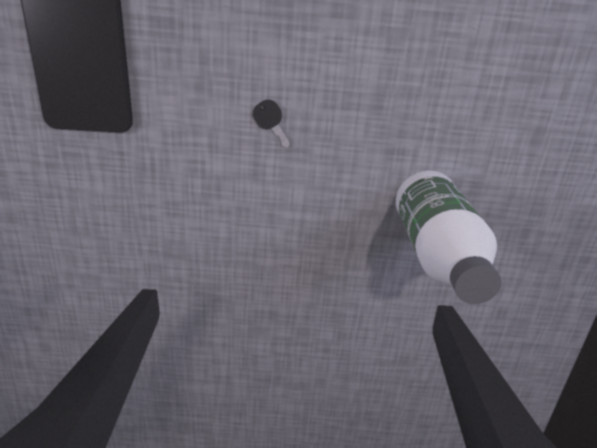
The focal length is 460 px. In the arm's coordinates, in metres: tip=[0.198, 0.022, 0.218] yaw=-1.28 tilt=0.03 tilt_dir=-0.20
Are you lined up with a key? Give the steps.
Key: at (270, 119)
Going straight down, the gripper lands at: (301, 112)
Offset right in the image: about -0.027 m
Offset up in the image: about -0.007 m
Image right, in the arm's axes = (cos(yaw), sin(yaw)) = (cos(-1.28), sin(-1.28)) = (0.287, -0.958)
Image up, in the arm's axes = (-sin(yaw), cos(yaw)) = (0.958, 0.287)
Move = offset right * image right + offset up * image up = -0.027 * (0.287, -0.958) + (-0.007) * (0.958, 0.287) = (-0.014, 0.024) m
Goal = tip + move = (0.198, 0.022) + (-0.014, 0.024) = (0.184, 0.046) m
Length of the move = sqrt((-0.014)^2 + 0.024^2) = 0.028 m
Lined up (within 0.02 m)? 0.028 >= 0.02, so no
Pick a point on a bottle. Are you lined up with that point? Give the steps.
Bottle: at (449, 236)
Going straight down, the gripper lands at: (301, 112)
Offset right in the image: about 0.107 m
Offset up in the image: about -0.057 m
Image right, in the arm's axes = (cos(yaw), sin(yaw)) = (cos(-1.28), sin(-1.28)) = (0.287, -0.958)
Image up, in the arm's axes = (-sin(yaw), cos(yaw)) = (0.958, 0.287)
Move = offset right * image right + offset up * image up = 0.107 * (0.287, -0.958) + (-0.057) * (0.958, 0.287) = (-0.024, -0.119) m
Goal = tip + move = (0.198, 0.022) + (-0.024, -0.119) = (0.174, -0.097) m
Length of the move = sqrt((-0.024)^2 + (-0.119)^2) = 0.121 m
Lined up (within 0.02 m)? 0.121 >= 0.02, so no
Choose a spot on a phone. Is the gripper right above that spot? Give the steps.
Phone: at (80, 63)
Going straight down, the gripper lands at: (301, 112)
Offset right in the image: about -0.182 m
Offset up in the image: about 0.033 m
Image right, in the arm's axes = (cos(yaw), sin(yaw)) = (cos(-1.28), sin(-1.28)) = (0.287, -0.958)
Image up, in the arm's axes = (-sin(yaw), cos(yaw)) = (0.958, 0.287)
Move = offset right * image right + offset up * image up = -0.182 * (0.287, -0.958) + 0.033 * (0.958, 0.287) = (-0.021, 0.184) m
Goal = tip + move = (0.198, 0.022) + (-0.021, 0.184) = (0.177, 0.206) m
Length of the move = sqrt((-0.021)^2 + 0.184^2) = 0.185 m
Lined up (within 0.02 m)? 0.185 >= 0.02, so no
